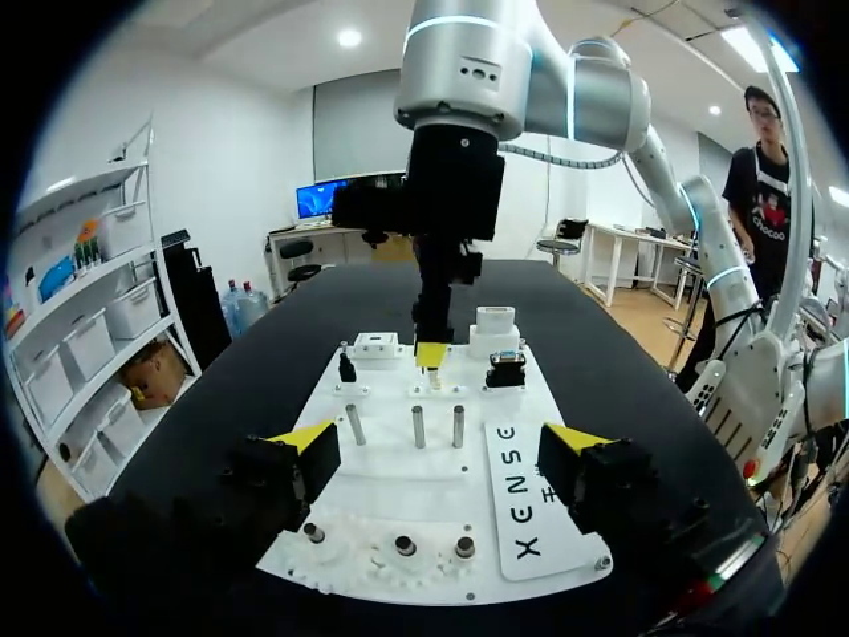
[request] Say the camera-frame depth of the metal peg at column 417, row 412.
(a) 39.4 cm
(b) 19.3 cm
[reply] (b) 19.3 cm
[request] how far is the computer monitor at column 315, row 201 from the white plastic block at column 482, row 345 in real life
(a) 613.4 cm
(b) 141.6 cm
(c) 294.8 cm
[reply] (c) 294.8 cm
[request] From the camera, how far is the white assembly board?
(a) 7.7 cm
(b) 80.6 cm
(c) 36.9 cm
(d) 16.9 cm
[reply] (d) 16.9 cm
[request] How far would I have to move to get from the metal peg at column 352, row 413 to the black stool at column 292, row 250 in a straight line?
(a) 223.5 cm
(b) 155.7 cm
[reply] (a) 223.5 cm
